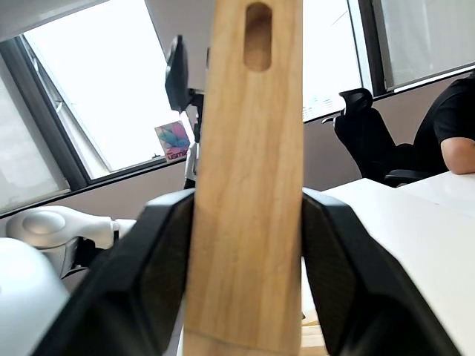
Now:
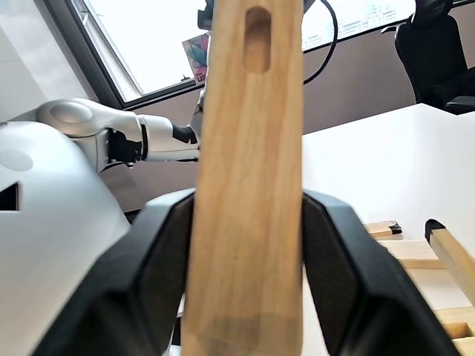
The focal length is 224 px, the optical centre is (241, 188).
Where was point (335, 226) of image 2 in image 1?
on the gripper
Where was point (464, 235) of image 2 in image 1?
hidden
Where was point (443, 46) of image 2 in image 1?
[373, 130]
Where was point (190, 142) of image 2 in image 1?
hidden
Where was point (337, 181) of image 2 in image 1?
hidden
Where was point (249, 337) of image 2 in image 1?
moved
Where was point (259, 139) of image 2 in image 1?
moved
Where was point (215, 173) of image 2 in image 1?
moved
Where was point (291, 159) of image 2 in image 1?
moved
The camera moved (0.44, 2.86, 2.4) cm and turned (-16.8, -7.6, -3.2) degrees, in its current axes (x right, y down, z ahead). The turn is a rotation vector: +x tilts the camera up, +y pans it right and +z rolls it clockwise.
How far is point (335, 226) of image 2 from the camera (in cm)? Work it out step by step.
Same point in image 1: it moves with the camera, so can't triangulate
Depth by eye ≈ 6.4 cm
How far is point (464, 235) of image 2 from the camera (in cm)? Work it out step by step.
Same point in image 1: hidden, so can't triangulate
Depth by eye ≈ 32.5 cm
